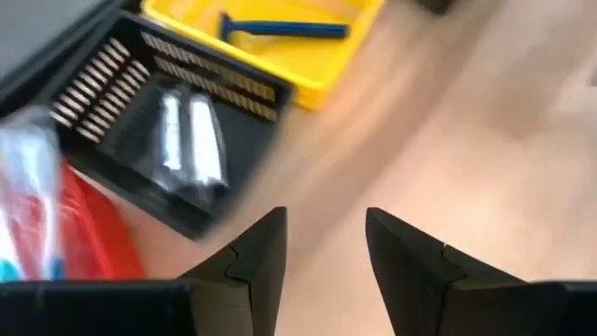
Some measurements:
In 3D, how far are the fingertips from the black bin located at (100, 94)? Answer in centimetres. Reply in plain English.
The gap is 21.8 centimetres.
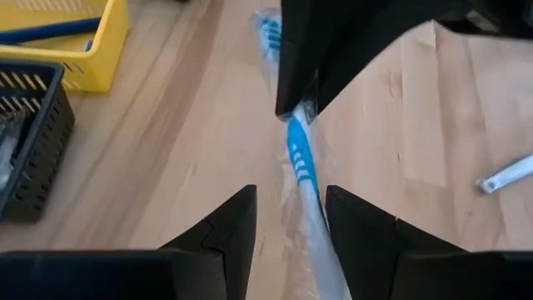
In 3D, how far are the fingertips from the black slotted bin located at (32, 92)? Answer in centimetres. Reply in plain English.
The gap is 21.4 centimetres.
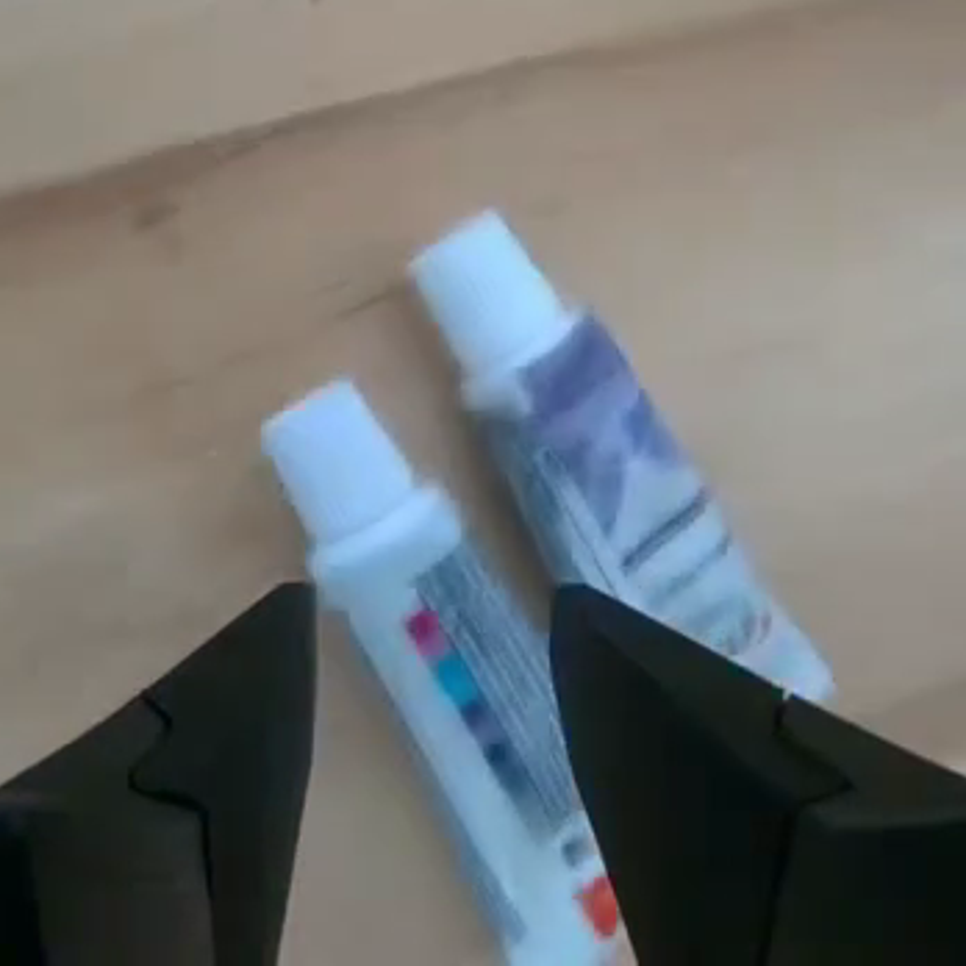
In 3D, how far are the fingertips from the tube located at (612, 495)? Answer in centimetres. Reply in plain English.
The gap is 3.9 centimetres.
